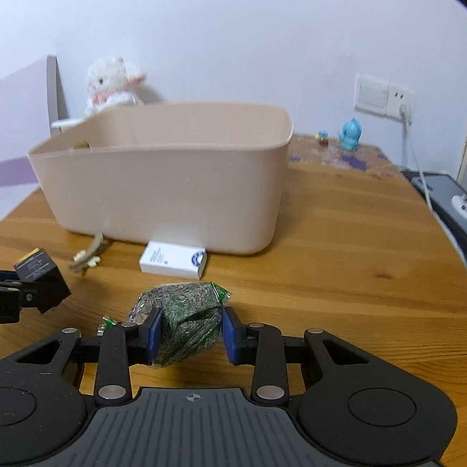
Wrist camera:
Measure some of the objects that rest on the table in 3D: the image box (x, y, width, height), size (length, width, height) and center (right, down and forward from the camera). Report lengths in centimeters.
1. small white box: [139, 241, 68, 38]; [6.1, 3.1, 1.6]; [-5.8, 2.9, 25.7] cm

